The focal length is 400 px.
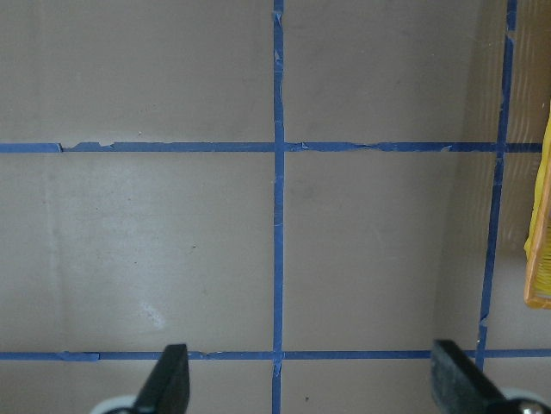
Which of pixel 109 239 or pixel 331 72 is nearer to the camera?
pixel 331 72

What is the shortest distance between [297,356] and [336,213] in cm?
17.4

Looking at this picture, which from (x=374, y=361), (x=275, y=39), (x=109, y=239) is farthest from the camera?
(x=374, y=361)

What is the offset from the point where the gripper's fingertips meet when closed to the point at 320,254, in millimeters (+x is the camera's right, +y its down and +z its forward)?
(34, -4, 283)

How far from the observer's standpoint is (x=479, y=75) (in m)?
0.41

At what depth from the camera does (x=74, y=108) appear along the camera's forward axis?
41.2cm

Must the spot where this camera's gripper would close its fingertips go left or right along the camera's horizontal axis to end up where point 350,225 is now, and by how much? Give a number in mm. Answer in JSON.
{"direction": "right", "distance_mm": 66}

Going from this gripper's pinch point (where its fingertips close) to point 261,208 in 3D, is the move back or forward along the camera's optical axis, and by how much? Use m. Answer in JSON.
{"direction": "forward", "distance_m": 0.273}

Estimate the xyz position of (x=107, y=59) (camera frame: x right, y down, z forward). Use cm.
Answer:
(-17.7, -14.7, 40.5)

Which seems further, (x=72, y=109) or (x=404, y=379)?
(x=404, y=379)

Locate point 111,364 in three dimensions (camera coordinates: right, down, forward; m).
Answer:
(-0.197, 0.186, 0.462)

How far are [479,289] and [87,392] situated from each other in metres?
0.47

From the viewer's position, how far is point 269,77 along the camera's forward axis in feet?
1.34

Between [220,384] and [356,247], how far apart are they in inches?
8.93

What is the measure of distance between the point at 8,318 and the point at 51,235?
115mm

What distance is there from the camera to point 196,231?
0.44 m

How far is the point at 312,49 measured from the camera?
40.5 cm

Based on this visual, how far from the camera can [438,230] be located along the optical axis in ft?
1.44

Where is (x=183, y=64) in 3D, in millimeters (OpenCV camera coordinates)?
(-99, -143, 406)

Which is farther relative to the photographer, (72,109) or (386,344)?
(386,344)

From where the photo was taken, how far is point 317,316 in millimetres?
454

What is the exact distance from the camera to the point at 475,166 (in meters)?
0.43

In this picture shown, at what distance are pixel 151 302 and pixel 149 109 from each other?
212 mm

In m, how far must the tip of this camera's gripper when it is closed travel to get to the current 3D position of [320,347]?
0.32

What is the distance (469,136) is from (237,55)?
0.26 m

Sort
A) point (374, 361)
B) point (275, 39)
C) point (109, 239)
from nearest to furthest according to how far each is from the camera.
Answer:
point (275, 39), point (109, 239), point (374, 361)

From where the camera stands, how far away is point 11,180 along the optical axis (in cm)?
42.4
